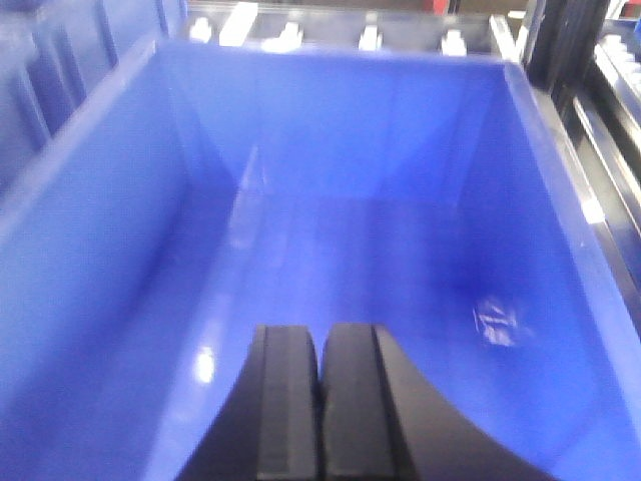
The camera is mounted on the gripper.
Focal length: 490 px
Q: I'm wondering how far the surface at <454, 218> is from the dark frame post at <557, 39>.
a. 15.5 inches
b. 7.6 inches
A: a.
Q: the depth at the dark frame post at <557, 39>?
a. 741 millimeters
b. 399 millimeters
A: a.
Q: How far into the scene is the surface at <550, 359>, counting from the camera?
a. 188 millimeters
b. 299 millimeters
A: b.
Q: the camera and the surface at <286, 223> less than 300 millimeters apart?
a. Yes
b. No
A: b.
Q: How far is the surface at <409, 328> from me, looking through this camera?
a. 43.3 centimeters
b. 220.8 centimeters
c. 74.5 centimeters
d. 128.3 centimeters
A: a.
